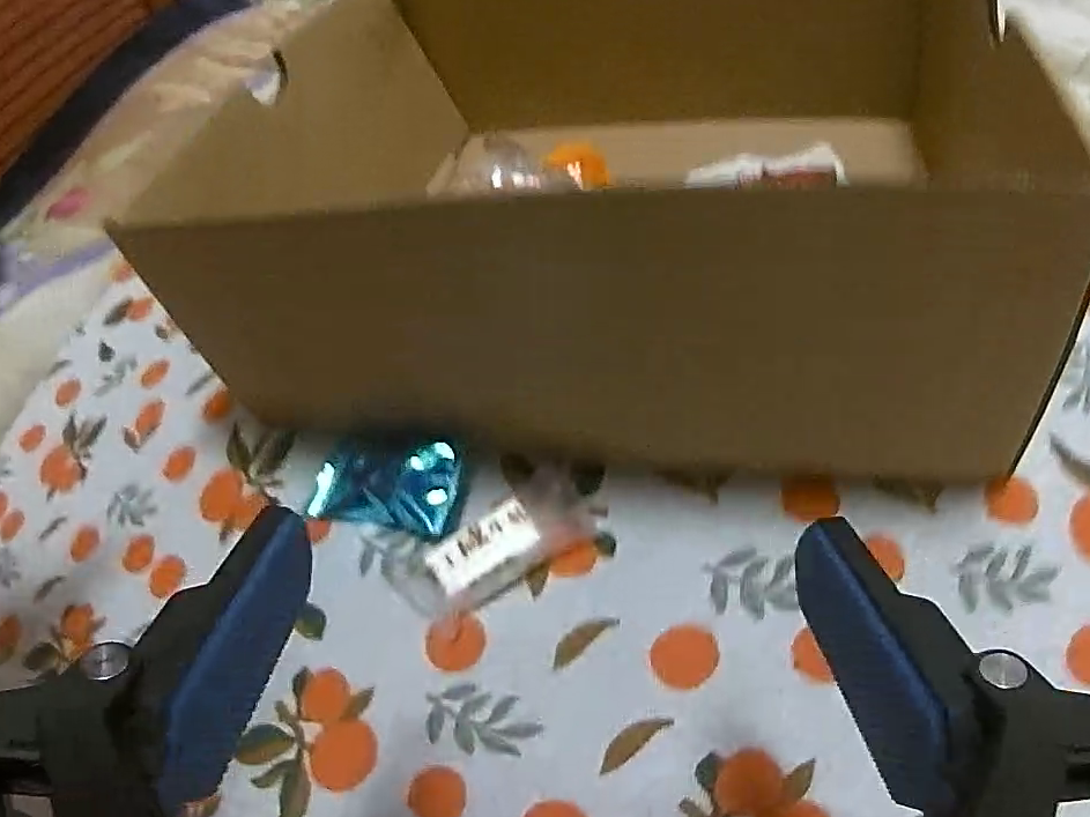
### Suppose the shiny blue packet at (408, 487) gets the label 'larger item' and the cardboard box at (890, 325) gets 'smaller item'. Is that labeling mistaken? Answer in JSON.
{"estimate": "yes"}

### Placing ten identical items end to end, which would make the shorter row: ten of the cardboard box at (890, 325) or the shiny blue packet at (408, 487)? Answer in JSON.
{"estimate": "the shiny blue packet"}

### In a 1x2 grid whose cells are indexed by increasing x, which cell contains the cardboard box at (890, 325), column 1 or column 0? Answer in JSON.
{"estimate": "column 1"}

